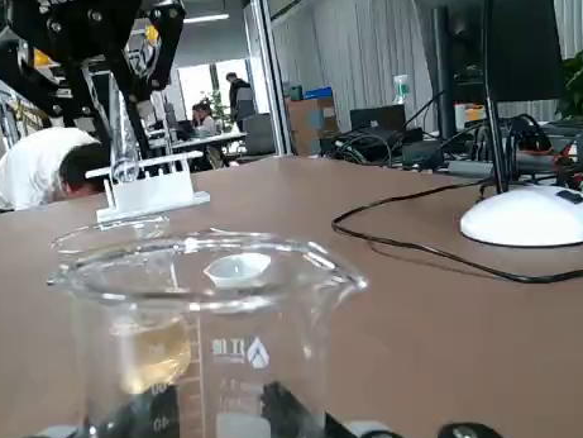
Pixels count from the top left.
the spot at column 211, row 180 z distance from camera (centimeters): 124
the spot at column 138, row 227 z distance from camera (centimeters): 81
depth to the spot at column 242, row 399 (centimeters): 12
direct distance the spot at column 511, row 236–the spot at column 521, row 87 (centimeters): 72
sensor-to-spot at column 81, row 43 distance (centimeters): 33
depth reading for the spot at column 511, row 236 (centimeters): 47
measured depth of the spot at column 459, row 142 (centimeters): 114
